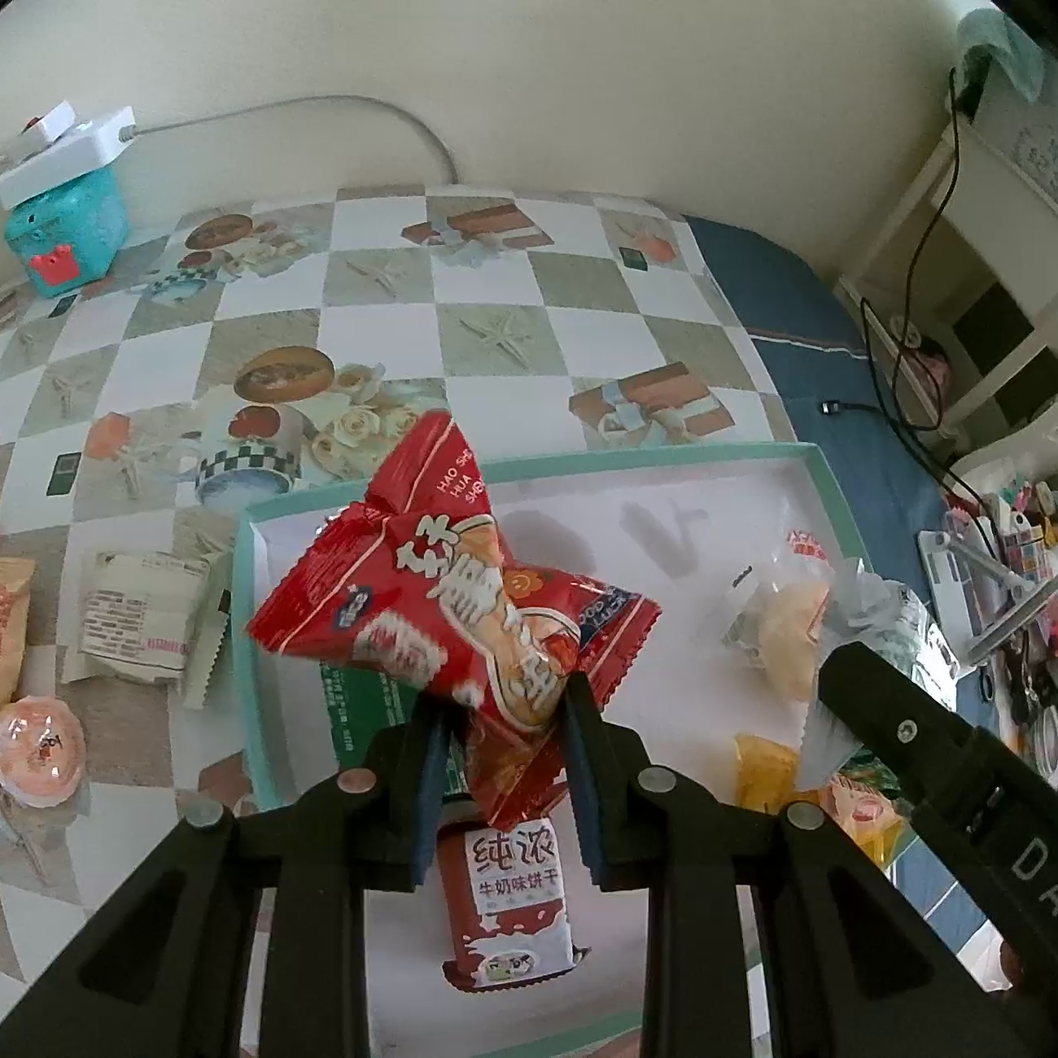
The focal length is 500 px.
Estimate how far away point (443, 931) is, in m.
0.152
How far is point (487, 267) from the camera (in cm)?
28.2
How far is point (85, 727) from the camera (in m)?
0.151
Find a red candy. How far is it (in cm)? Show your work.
Position in the image: (409, 585)
Edge pixels: (337, 515), (560, 692)
Apparent size = √((560 − 337)² + (692 − 515)²) = 285 px
Physical size ≈ 6.0 cm
Distance from the camera = focal length × physical size / apparent size = 500 × 6.0 / 285 = 10.5 cm
